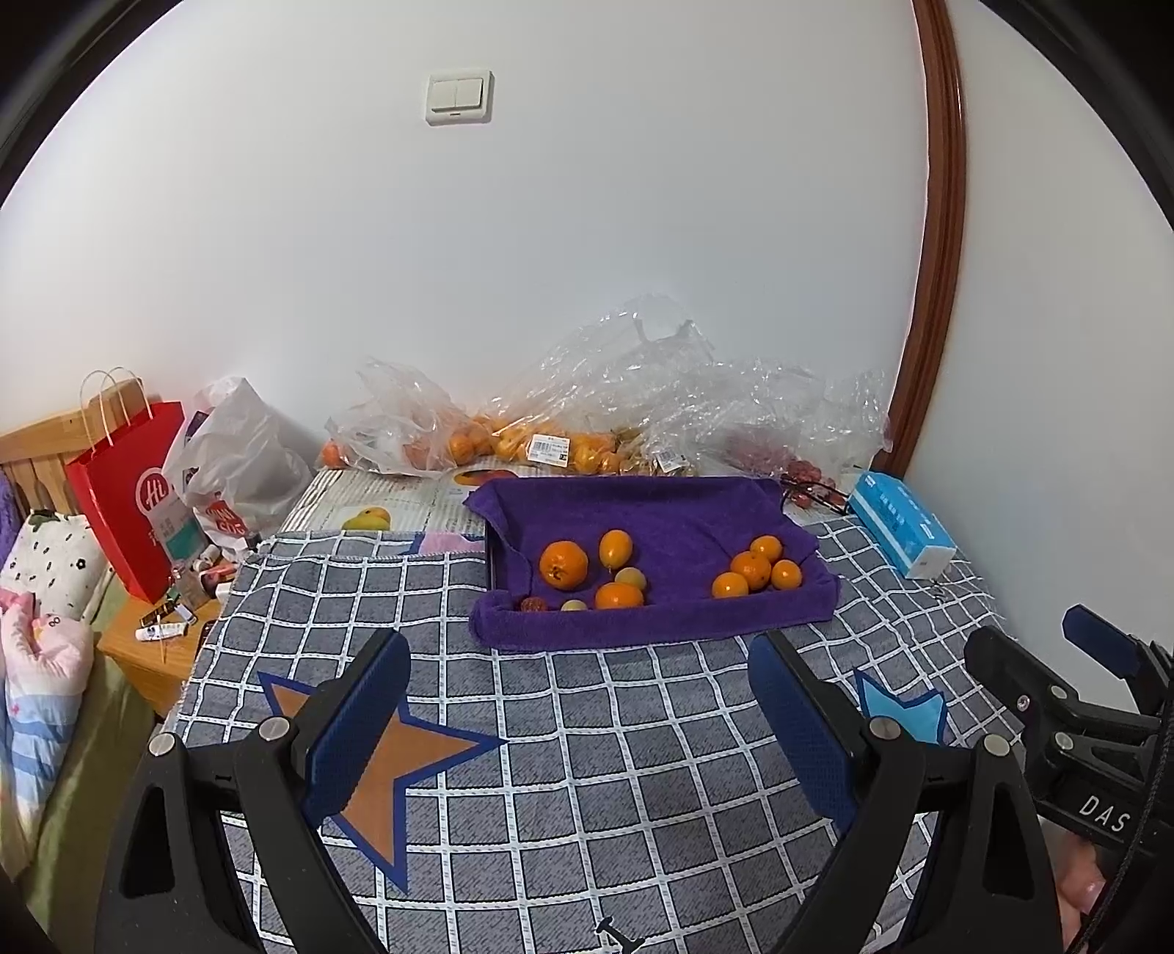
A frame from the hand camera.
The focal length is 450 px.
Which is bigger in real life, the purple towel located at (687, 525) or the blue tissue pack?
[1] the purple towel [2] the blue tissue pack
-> [1]
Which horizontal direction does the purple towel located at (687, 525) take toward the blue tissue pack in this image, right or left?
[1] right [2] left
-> [1]
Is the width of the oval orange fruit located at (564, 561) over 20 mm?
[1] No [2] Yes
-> [2]
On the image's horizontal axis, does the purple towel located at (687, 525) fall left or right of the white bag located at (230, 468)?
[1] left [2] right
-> [2]
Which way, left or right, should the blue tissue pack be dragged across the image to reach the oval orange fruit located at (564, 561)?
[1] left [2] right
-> [1]
